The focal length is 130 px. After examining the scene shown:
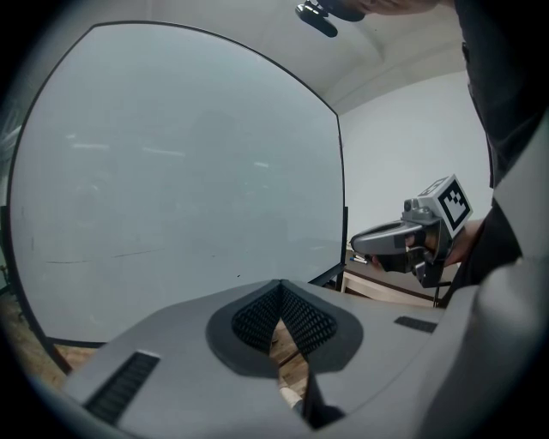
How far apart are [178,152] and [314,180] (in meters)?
0.456

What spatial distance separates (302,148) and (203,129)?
0.345m

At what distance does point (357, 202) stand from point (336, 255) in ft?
3.767

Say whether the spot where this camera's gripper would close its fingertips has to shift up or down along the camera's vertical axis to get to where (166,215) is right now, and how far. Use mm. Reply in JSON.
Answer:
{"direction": "up", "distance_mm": 58}

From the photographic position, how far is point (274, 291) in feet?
0.306

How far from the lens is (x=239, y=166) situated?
30.4 cm

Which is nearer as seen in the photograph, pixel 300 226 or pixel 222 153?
pixel 222 153

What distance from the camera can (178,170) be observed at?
8.53 inches

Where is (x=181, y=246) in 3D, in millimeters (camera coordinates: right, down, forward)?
(-192, 58, 225)

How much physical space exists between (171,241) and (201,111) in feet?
0.982

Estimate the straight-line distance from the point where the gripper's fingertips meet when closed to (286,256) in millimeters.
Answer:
313

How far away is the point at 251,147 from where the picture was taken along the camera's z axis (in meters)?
0.323

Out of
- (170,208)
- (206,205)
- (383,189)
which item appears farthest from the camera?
(383,189)

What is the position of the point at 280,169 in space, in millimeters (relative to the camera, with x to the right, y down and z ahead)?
(12, -152, 389)

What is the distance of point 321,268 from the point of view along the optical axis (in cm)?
55.4

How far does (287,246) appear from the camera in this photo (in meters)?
0.417

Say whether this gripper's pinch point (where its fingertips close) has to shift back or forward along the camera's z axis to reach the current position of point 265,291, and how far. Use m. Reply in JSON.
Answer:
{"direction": "back", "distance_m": 0.025}

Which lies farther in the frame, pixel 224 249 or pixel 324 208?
pixel 324 208

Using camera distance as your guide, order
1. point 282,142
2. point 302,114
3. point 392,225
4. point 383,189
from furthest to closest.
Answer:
point 383,189 → point 302,114 → point 282,142 → point 392,225

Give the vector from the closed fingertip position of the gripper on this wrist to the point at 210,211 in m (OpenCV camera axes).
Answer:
(-0.151, -0.068, 0.155)

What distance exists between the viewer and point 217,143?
0.264 m

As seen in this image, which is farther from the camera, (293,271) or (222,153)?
(293,271)

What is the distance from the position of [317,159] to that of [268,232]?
38.6 cm

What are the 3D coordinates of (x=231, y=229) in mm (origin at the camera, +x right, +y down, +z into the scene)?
(-107, 27, 296)

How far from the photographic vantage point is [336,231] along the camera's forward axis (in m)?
0.627

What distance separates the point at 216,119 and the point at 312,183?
0.389m

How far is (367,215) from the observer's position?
1.372 meters
